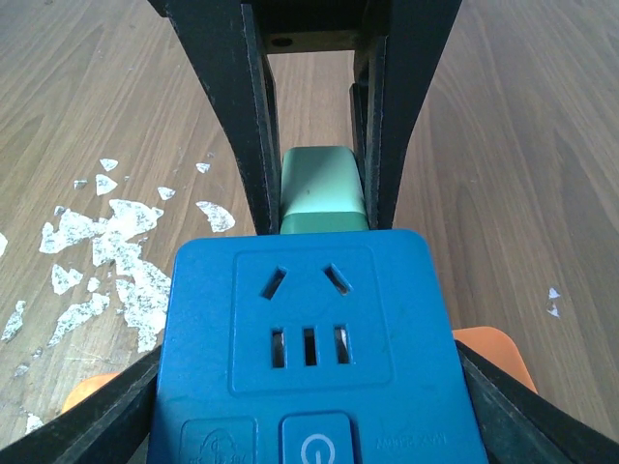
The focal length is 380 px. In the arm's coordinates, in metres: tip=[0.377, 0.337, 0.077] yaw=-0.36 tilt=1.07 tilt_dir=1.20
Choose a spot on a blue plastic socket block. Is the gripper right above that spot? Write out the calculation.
Blue plastic socket block: pixel (308, 353)
Where the gripper would land: (312, 363)
Gap right in the image ≈ -0.001 m
Gap up in the image ≈ -0.005 m, after correcting for the viewing angle (in raw pixels, the point is above the landing spot)
Image right, in the arm's axes = (cos(yaw), sin(yaw)) = (cos(-0.36), sin(-0.36)) = (0.936, -0.352)
Image up, in the arm's axes = (-sin(yaw), cos(yaw)) = (0.352, 0.936)
Move = gap right · image right + gap up · image up = -0.001 · (0.936, -0.352) + (-0.005) · (0.352, 0.936) = (-0.003, -0.004) m
New position = tip + move = (0.377, 0.337) + (-0.003, -0.004) = (0.374, 0.333) m
Length of the move = √((-0.003)² + (-0.004)²) = 0.005 m
Lined up (within 0.02 m)? 0.005 < 0.02, so yes
